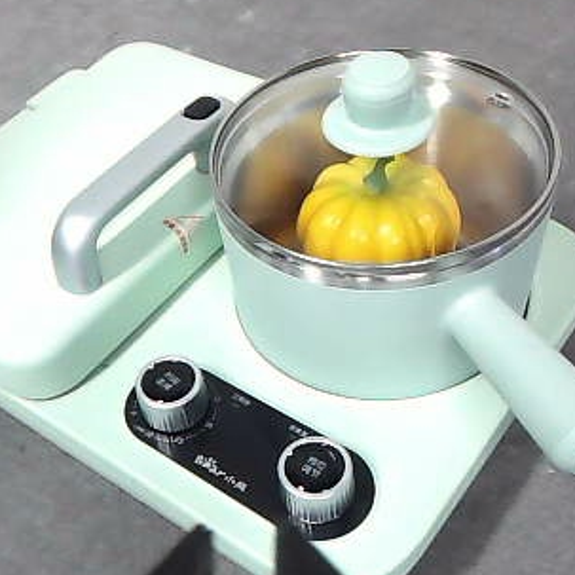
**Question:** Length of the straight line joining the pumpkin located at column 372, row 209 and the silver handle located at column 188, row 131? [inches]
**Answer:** ~4.2 inches

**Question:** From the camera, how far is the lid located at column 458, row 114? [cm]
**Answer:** ~42.2 centimetres

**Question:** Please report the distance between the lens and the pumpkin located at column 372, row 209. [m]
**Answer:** ~0.422 metres

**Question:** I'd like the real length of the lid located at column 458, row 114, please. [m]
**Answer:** ~0.155 metres

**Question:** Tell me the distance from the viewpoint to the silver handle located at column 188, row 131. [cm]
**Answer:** ~45.0 centimetres

